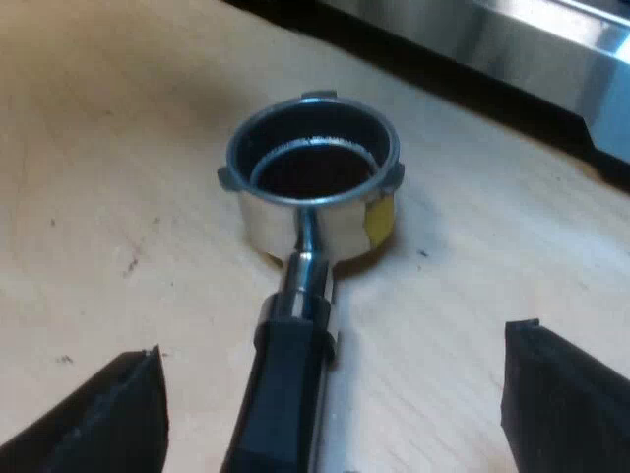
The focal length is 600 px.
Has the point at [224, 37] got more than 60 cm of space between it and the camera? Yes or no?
No.
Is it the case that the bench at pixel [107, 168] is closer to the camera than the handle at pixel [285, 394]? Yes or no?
No.
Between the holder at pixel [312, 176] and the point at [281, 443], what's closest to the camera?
The point at [281, 443], by the look of it.
